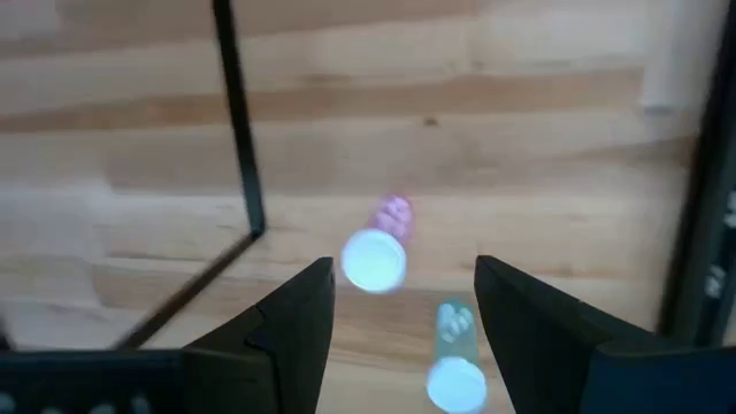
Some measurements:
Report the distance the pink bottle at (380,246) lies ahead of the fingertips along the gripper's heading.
1.7 inches
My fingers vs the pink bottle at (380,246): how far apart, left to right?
left 0.4 inches
